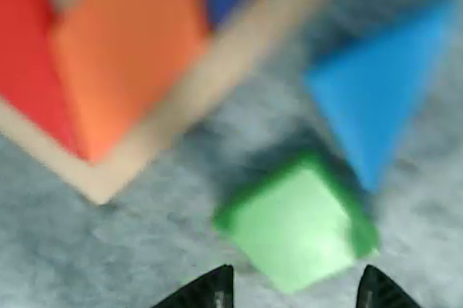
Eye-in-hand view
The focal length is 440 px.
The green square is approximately 1.4 in in width.
